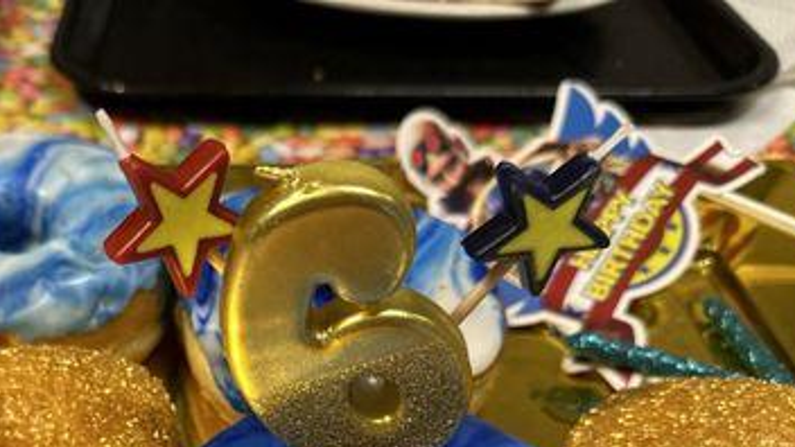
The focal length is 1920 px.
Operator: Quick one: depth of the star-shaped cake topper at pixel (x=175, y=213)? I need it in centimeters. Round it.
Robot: around 38 cm
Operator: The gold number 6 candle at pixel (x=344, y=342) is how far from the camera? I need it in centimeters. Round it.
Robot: around 39 cm
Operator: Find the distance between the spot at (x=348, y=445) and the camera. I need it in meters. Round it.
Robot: around 0.40 m
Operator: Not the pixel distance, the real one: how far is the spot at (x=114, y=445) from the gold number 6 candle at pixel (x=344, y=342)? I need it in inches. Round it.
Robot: around 3 in
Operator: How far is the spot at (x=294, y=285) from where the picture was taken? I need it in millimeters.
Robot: around 376 mm
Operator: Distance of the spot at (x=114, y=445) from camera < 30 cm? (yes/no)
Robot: no
